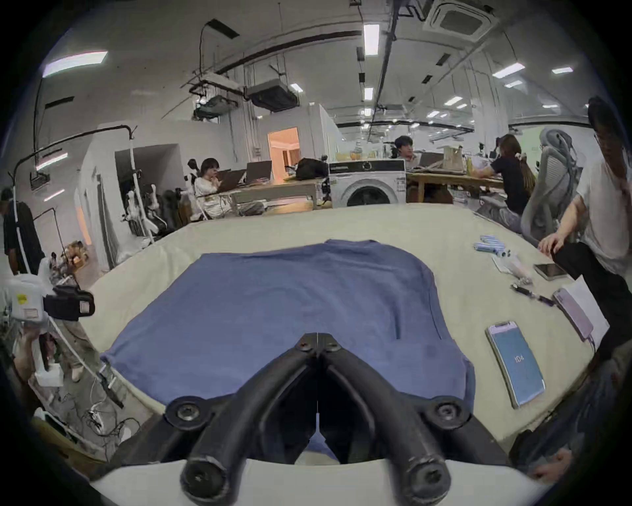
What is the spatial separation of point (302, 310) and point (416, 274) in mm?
241

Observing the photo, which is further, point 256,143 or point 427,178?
point 256,143

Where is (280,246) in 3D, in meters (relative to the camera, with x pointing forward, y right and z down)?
(0.617, -0.118, -0.022)

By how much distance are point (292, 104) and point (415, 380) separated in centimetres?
694.8

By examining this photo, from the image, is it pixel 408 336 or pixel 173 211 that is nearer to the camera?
pixel 408 336

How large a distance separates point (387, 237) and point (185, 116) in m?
6.80

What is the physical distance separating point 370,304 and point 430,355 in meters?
0.14

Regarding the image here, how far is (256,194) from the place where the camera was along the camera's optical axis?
136.5 cm

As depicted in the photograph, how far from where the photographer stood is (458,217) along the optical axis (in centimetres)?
71.5

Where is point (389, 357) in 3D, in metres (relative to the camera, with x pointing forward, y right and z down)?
(0.213, 0.099, 0.138)

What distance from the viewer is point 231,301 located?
36.4 centimetres

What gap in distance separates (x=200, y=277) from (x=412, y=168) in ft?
5.06

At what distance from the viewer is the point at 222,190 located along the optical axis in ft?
4.37

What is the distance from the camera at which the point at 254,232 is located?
0.82m

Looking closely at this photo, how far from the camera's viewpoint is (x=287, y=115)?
5214mm

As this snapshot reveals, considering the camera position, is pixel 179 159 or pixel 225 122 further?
pixel 225 122

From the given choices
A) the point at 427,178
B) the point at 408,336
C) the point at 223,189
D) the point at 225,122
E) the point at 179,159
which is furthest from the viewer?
the point at 225,122

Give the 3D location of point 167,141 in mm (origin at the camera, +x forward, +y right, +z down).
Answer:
(3183, -3780, -2827)

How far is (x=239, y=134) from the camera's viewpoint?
16.777 feet

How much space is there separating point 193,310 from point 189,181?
3.90m

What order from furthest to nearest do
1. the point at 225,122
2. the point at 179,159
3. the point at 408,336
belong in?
the point at 225,122 > the point at 179,159 > the point at 408,336

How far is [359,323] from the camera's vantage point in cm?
27.6

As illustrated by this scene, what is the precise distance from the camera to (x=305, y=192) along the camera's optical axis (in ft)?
4.55
